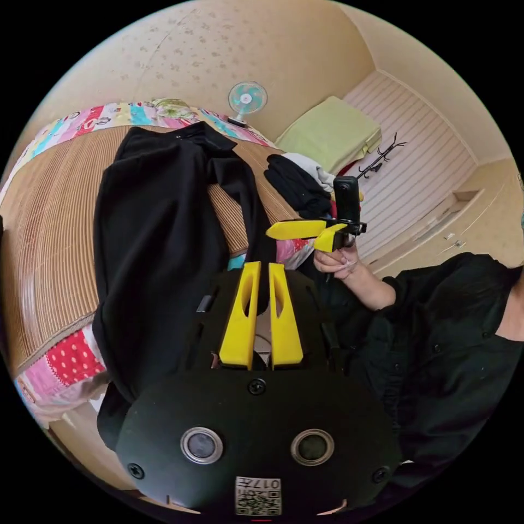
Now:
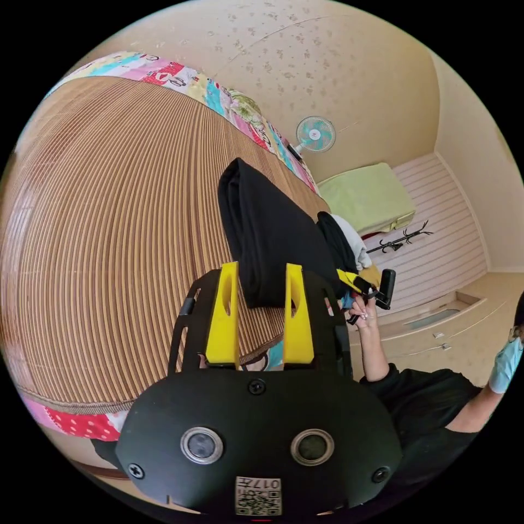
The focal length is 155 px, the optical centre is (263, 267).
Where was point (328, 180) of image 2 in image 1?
[285, 133]
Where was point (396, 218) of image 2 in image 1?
[364, 141]
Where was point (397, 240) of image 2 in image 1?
[374, 162]
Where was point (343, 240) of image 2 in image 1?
[297, 169]
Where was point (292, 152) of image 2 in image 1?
[233, 123]
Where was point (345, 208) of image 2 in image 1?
[312, 152]
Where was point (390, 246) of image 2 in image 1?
[371, 170]
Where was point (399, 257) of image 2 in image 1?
[385, 177]
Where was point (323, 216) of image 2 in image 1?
[273, 158]
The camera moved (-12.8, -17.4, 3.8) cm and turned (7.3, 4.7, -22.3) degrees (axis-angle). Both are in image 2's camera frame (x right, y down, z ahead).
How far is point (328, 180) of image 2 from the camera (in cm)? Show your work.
In image 1: (285, 133)
Lens distortion: too large to triangulate
Depth: about 198.3 cm
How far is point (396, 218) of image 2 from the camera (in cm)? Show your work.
In image 1: (364, 141)
Lens distortion: too large to triangulate
Depth: about 155.7 cm
